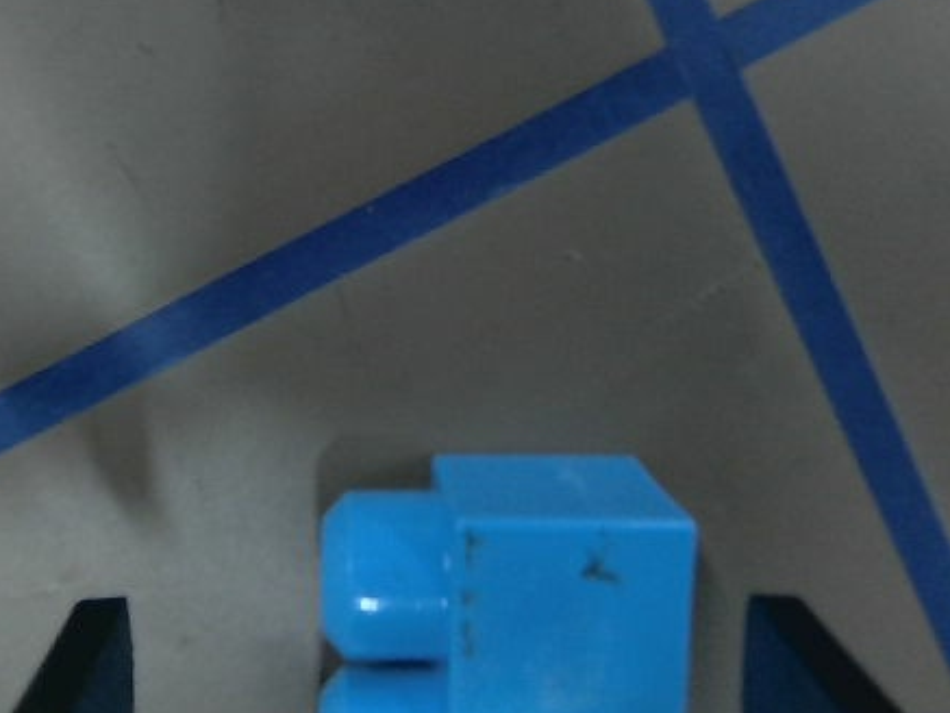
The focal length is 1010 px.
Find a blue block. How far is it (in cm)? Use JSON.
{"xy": [507, 607], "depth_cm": 15.5}
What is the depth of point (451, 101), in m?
0.177
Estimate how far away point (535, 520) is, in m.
0.155
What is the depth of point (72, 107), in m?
0.174
